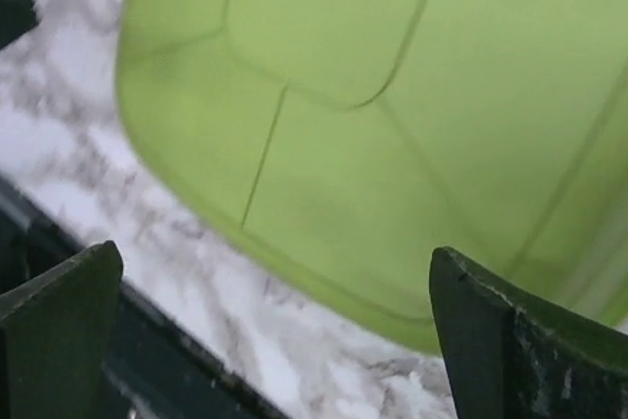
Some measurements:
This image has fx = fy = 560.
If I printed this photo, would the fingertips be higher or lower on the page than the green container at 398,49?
The fingertips are lower in the photo.
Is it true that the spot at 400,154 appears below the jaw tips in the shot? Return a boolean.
False.
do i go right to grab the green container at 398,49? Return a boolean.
True
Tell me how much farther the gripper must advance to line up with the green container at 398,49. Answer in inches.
Close to 2.8 inches.
